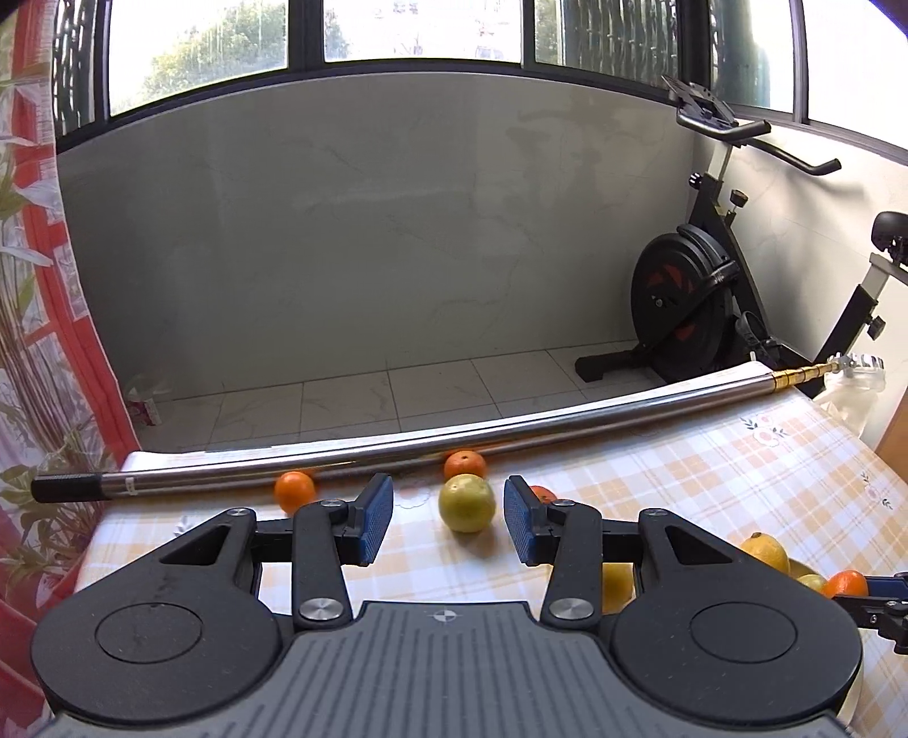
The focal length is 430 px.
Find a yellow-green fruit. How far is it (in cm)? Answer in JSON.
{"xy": [465, 500], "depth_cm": 31.7}
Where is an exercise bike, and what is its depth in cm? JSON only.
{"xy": [698, 313], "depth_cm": 110.2}
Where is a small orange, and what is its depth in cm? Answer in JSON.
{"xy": [294, 490], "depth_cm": 33.4}
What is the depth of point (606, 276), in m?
1.476
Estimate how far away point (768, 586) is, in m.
0.052
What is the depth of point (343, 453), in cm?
37.9
